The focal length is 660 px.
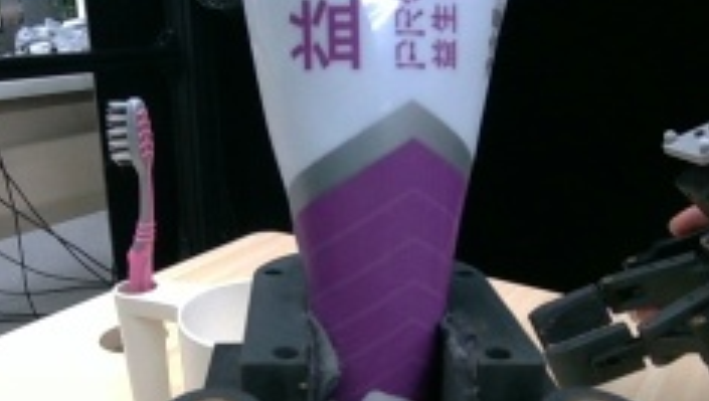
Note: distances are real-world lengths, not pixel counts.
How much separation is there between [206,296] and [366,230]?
23.5 centimetres

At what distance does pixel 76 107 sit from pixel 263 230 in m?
0.630

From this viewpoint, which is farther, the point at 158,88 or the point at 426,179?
the point at 158,88

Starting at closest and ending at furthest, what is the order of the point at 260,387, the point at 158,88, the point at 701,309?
the point at 260,387
the point at 701,309
the point at 158,88

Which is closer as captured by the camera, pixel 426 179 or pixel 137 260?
pixel 426 179

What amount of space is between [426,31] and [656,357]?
269mm

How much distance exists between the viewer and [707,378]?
42.8 cm

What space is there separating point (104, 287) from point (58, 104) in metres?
0.631

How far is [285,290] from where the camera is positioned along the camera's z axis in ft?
0.300

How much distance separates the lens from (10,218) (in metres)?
1.552

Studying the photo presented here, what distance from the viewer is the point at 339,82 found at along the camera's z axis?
7.8 cm

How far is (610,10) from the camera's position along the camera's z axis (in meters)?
0.961

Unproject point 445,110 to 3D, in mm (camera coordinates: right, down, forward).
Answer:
(11, -11, 81)

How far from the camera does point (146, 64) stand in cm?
127.9

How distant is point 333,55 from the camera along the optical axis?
0.078m

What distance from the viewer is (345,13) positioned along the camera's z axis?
0.076 m

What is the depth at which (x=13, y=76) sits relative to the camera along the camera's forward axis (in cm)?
106.2

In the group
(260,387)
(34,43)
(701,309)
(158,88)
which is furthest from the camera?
(34,43)

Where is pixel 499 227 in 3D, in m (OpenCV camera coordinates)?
(0.238, 0.047, 1.108)

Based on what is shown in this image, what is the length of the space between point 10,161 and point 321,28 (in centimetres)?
166.2

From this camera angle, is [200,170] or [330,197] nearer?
[330,197]

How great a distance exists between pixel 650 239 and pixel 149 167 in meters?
0.878

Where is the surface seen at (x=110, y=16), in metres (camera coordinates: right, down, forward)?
(-0.487, -0.365, 1.309)
